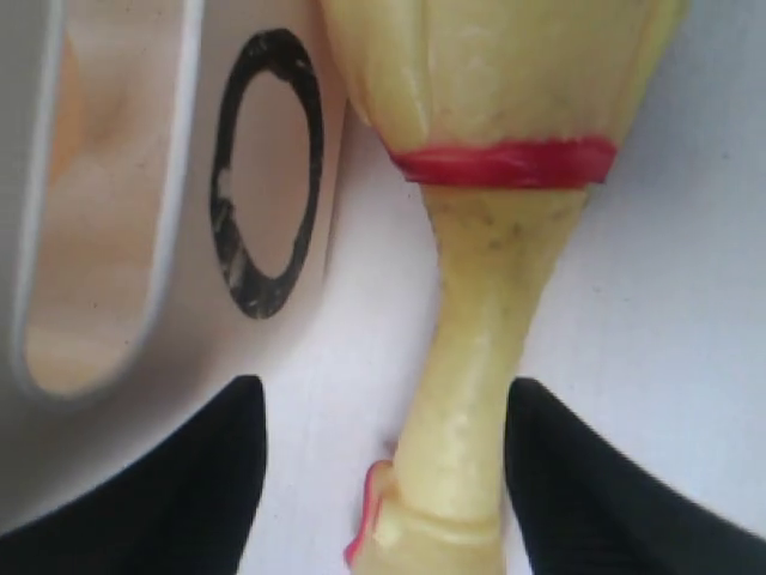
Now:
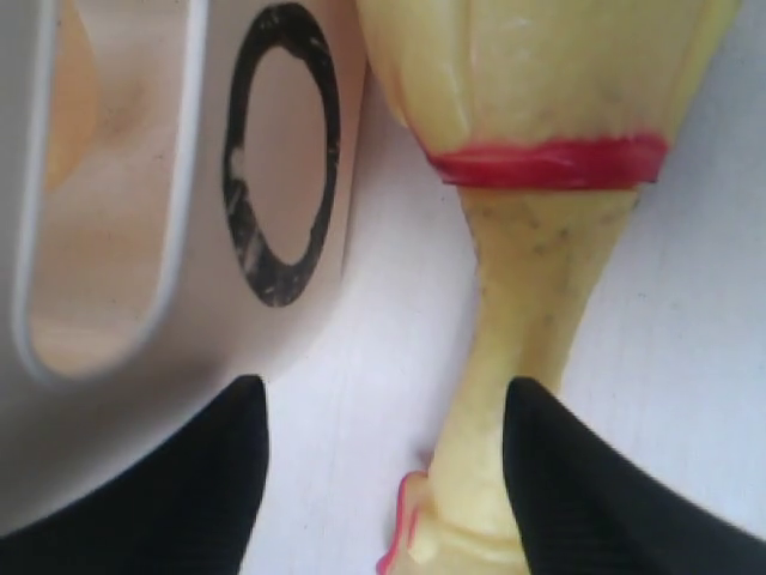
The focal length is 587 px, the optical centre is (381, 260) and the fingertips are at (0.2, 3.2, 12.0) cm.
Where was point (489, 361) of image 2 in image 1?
[449, 351]
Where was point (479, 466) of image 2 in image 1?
[439, 452]
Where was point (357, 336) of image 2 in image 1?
[334, 336]
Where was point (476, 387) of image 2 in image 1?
[436, 376]
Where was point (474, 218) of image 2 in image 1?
[435, 215]
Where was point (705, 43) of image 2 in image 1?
[648, 50]
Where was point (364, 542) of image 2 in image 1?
[334, 529]
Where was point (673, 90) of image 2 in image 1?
[620, 96]
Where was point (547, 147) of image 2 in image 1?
[500, 148]
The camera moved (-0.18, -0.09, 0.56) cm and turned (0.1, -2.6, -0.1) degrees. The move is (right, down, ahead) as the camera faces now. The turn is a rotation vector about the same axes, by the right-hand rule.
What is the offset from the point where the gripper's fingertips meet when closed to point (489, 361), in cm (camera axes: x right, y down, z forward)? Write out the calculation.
Same point in image 1: (449, 351)
Lens distortion: small
Corrected for the turn = (449, 351) rotated by (-0.1, 2.6, 0.1) degrees = (476, 353)
Shift in x = 476 − 489 = -13 px
Pixels from centre = 476 − 381 = 95 px
Depth = (focal length × move right − pixels from centre × move ahead) ÷ shift = (587 × (-0.18) − 95 × 0.56) ÷ (-13) = (-105.66 − 53.2) ÷ (-13) = -158.86 ÷ (-13) = 12.2 cm
Right of the camera = (x − centre x) × depth ÷ focal length = (489 − 381) × 12.2 ÷ 587 = 2.2 cm
Down from the camera = (y − centre y) × depth ÷ focal length = (361 − 260) × 12.2 ÷ 587 = 2.1 cm
Offset = (right, down, depth) − fingertips = (2.2, 2.1, 12.2) − (0.2, 3.2, 12.0) = (2.0, -1.1, 0.2) cm
Between the fingers? maybe
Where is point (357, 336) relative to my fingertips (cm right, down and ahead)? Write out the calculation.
Same point in image 1: (334, 336)
Lens distortion: small
Corrected for the turn = (334, 336) rotated by (-0.1, 2.6, 0.1) degrees = (361, 337)
Shift in x = 361 − 357 = 4 px, too small to triangulate
Depth by eye ≈ 18.3 cm
Right of the camera = (x − centre x) × depth ÷ focal length = (357 − 381) × 18.3 ÷ 587 = -0.7 cm
Down from the camera = (y − centre y) × depth ÷ focal length = (336 − 260) × 18.3 ÷ 587 = 2.4 cm
Offset = (right, down, depth) − fingertips = (-0.7, 2.4, 18.3) − (0.2, 3.2, 12.0) = (-0.9, -0.8, 6.3) cm
Between the fingers? no
